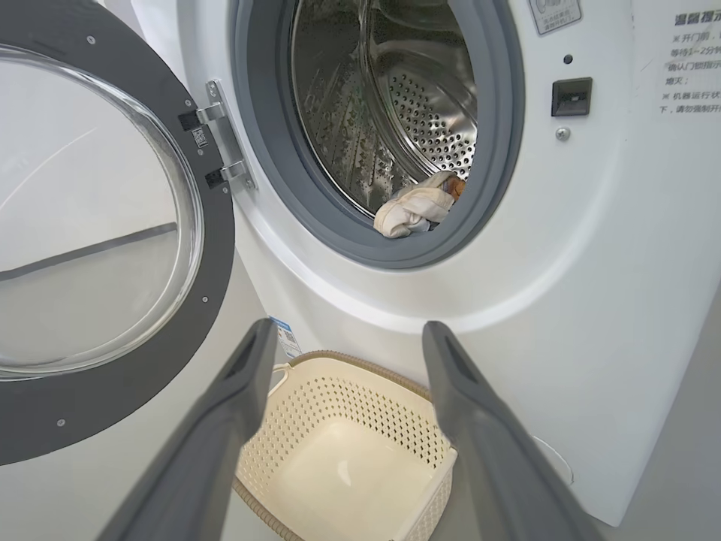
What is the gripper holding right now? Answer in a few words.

Nothing, it's empty

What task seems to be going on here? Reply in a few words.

Unloading or loading laundry

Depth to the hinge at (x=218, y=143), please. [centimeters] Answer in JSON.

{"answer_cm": 46.1}

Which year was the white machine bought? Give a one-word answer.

Unknown

